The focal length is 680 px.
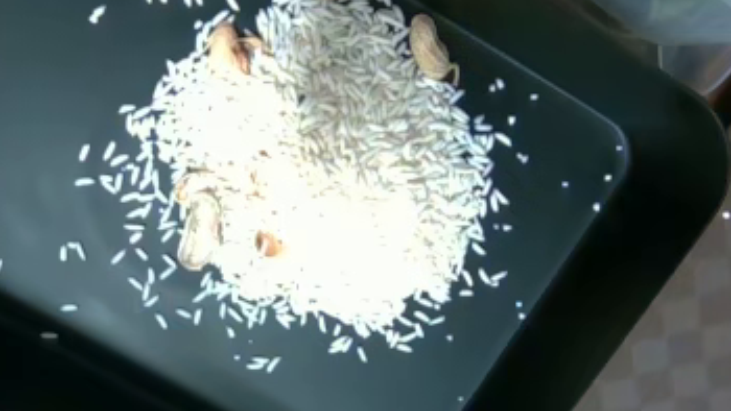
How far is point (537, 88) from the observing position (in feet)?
0.771

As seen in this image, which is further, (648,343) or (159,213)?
(648,343)

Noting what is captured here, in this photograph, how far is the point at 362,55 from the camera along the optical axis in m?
0.225

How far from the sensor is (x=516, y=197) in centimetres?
24.0

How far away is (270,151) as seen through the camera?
0.741 ft

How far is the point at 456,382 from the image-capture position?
24.9cm

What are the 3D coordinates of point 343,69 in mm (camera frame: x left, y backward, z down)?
(8, -225, -44)

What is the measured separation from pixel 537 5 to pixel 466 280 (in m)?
0.093

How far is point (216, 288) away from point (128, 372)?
0.152ft

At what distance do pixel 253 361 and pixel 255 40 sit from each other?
11.2 centimetres

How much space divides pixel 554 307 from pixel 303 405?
9.5cm

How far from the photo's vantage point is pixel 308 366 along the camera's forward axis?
0.243 meters

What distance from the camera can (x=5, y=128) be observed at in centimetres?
21.9

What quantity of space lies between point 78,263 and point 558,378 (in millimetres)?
168

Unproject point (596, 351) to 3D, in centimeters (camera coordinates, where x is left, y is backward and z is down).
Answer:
(-7.2, -22.1, 4.6)

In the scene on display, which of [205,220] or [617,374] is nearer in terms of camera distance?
[205,220]

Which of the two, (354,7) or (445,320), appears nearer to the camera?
(354,7)

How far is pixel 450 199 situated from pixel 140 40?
11.6 cm

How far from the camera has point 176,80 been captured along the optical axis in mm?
222

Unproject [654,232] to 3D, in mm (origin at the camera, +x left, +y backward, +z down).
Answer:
(-89, -225, 9)

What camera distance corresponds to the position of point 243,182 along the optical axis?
22.7 cm
